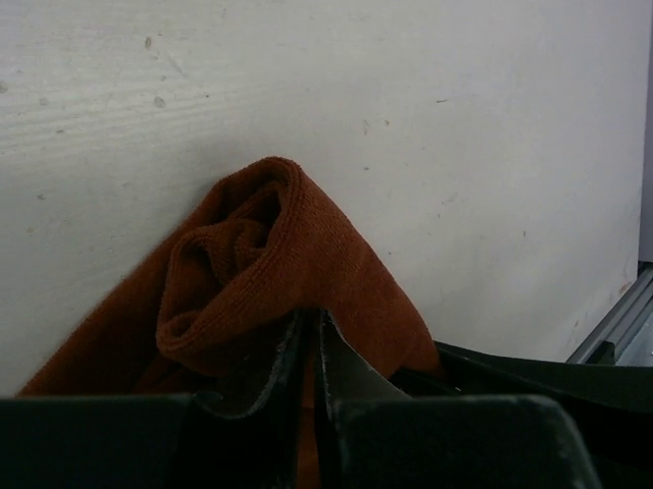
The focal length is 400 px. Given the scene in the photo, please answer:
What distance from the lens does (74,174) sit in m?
0.123

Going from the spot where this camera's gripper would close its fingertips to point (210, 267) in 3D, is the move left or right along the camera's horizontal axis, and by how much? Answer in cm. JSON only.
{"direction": "left", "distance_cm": 3.6}

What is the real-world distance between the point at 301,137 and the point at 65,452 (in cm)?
15.6

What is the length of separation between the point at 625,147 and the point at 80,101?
0.519 meters

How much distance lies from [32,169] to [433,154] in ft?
0.618

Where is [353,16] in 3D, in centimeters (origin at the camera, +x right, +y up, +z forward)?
(0.9, 10.7, 18.2)

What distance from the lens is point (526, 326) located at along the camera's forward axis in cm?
33.8

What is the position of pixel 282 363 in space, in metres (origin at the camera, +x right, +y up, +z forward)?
(-0.012, -0.027, 0.092)

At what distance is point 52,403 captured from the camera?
33 mm

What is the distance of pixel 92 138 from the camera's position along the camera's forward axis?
12.4 centimetres

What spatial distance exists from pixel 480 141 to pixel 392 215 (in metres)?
0.093

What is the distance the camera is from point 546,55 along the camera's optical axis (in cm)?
29.9

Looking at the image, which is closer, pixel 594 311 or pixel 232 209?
pixel 232 209

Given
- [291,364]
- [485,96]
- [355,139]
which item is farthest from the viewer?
[485,96]

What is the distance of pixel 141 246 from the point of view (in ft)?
0.451

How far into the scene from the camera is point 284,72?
164 millimetres

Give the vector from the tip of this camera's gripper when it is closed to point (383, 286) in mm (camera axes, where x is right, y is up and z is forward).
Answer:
(29, 8, 20)

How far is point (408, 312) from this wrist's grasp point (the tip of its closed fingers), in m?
0.052

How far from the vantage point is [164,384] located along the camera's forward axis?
14.4cm

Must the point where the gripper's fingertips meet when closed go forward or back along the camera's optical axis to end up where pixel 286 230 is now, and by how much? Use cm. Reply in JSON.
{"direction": "back", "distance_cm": 1.9}

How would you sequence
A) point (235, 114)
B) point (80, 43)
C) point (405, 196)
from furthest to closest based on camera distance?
point (405, 196)
point (235, 114)
point (80, 43)

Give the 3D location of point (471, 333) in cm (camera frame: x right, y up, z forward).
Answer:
(9.9, -6.1, 28.2)

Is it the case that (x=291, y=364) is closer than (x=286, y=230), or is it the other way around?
(x=291, y=364)

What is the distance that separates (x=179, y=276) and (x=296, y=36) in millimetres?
109

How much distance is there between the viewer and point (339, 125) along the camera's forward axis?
18.5 cm

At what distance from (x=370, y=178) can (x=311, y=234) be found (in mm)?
77
